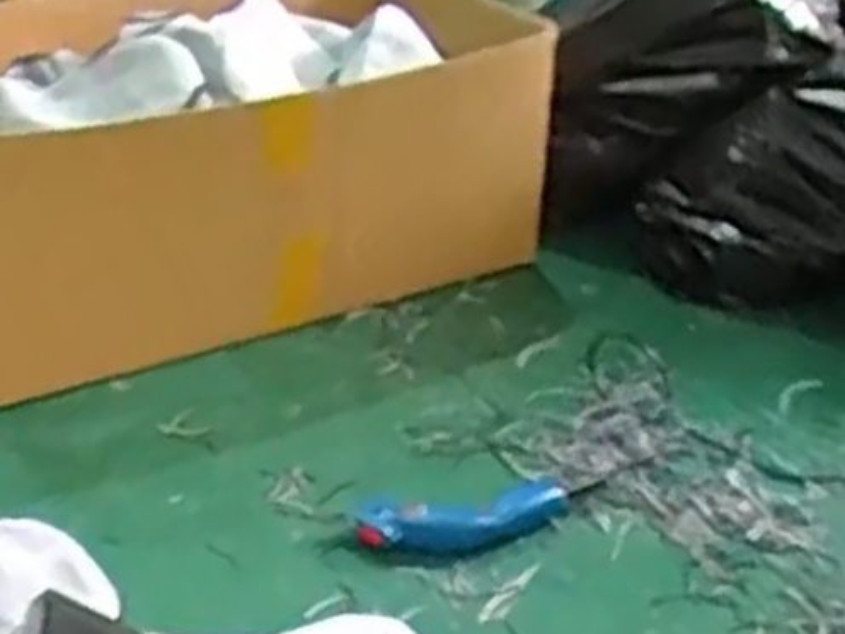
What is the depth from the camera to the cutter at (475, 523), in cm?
131.0
